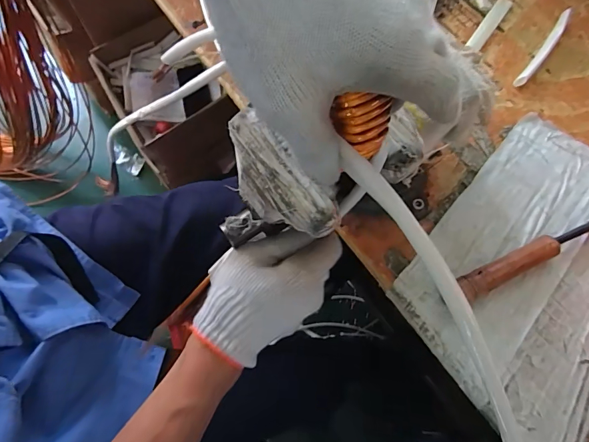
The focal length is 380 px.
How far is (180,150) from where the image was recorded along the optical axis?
1005 millimetres

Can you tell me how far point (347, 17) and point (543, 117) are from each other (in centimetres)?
38.7

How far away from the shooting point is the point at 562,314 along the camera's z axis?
1.171ft

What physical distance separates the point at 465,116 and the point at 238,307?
236 mm

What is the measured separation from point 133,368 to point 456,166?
450 millimetres

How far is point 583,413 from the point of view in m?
0.325

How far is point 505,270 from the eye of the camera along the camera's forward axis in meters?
0.344

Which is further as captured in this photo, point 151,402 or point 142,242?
point 142,242

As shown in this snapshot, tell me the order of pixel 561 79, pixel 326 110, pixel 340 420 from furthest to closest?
pixel 340 420, pixel 561 79, pixel 326 110

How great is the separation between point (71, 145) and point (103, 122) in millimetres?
124

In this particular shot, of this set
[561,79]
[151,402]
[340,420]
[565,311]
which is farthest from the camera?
[340,420]

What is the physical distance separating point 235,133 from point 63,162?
1.213 metres

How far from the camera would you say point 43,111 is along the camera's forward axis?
3.444ft

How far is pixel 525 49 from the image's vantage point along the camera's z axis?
481 mm

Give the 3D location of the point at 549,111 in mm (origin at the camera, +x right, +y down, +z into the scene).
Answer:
(299, -128, 446)

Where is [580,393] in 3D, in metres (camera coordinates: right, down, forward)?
(0.249, 0.150, 0.330)

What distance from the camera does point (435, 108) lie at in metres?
0.214

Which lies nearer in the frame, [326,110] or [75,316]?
[326,110]

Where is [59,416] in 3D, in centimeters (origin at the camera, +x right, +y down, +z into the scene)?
(-25.0, 20.7, 40.8)

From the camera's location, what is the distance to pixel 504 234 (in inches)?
15.04

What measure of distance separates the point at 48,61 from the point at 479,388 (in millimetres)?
1187

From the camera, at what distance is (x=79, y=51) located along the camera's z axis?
3.414ft

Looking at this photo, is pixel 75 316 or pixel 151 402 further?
pixel 75 316
